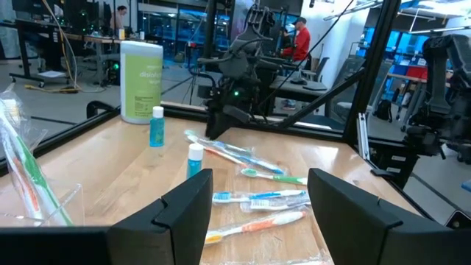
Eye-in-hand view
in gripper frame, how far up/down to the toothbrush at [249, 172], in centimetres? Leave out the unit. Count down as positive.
18.6
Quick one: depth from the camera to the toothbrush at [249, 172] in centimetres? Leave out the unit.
49.2
